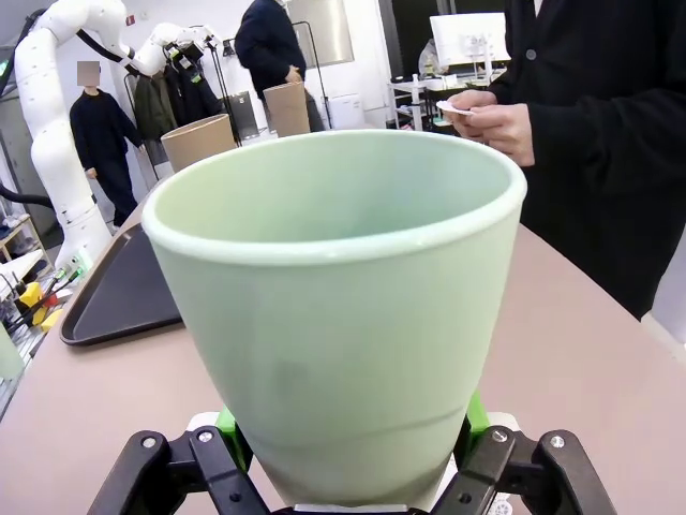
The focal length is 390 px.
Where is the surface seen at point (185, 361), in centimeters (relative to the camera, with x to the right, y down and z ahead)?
(-13.8, 7.9, 31.1)

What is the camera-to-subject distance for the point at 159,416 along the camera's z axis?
26.0cm

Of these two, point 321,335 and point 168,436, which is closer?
point 321,335

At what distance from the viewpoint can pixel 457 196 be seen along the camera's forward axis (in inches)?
3.96

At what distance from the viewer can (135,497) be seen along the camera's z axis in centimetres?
7.6

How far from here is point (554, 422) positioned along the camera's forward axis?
19.6cm

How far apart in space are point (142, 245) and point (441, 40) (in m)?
2.927

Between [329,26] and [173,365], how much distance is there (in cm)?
436.9

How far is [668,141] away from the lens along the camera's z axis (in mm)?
312

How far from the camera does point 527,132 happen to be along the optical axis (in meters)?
0.401

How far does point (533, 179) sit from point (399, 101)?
332.0cm

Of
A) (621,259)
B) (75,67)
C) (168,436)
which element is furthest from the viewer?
(75,67)

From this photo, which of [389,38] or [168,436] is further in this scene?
[389,38]

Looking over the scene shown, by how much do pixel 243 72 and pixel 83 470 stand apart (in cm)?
422.5

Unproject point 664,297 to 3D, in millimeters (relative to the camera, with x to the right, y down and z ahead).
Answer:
(1473, 128, 1367)

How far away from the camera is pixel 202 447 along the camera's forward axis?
0.307 feet

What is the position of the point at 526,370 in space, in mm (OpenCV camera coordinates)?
(121, 67, 234)

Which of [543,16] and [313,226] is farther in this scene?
[543,16]

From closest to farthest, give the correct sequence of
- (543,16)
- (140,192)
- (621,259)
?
(543,16) → (621,259) → (140,192)

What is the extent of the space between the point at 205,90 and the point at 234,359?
4.018 meters

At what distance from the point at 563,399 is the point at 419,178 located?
185mm

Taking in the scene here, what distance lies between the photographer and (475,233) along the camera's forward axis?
62mm

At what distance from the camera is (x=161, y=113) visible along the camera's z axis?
3.369 metres
